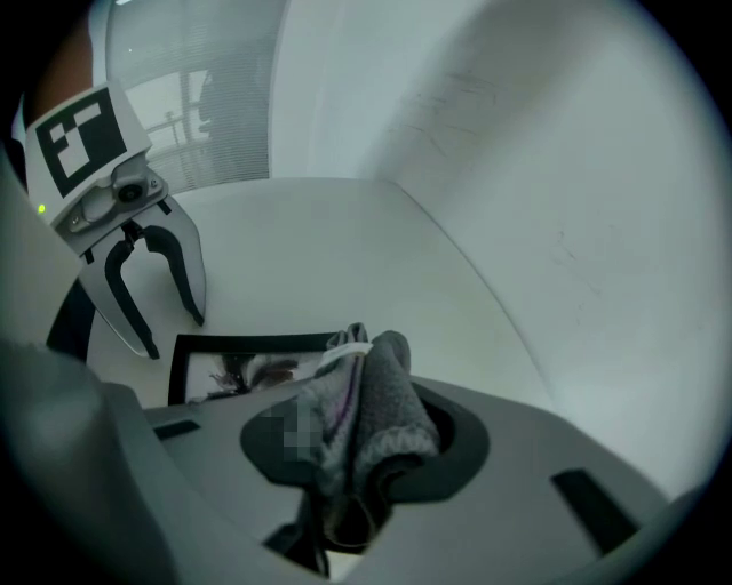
Depth-wise, the point at (456, 319) or the point at (327, 143): which comes first? The point at (456, 319).
Depth-wise, the point at (451, 315) or the point at (508, 288): which comes first? The point at (451, 315).
Under 13 cm from the camera, the point at (526, 313)? Return a boolean. False
Judge whether the point at (523, 280) lies more than 40 cm away from the camera. Return a boolean. False
Need depth of the point at (319, 256) from the camera. (in cm) 21.5 cm.
